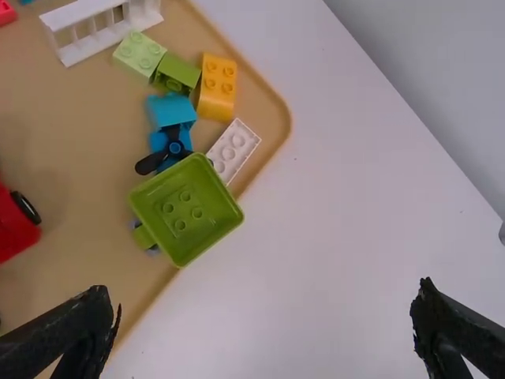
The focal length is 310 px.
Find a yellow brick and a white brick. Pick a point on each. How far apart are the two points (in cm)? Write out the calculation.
Yellow brick: at (217, 86), depth: about 27.6 cm
White brick: at (234, 151), depth: about 28.3 cm
Difference across the image: about 5.9 cm
Depth difference = 28.3 - 27.6 = 0.7 cm
Total distance = sqrt(difference across the image^2 + depth difference^2) = sqrt(5.9^2 + 0.7^2) = 5.9 cm
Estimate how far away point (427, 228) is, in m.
0.39
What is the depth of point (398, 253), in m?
0.36
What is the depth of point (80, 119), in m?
0.24
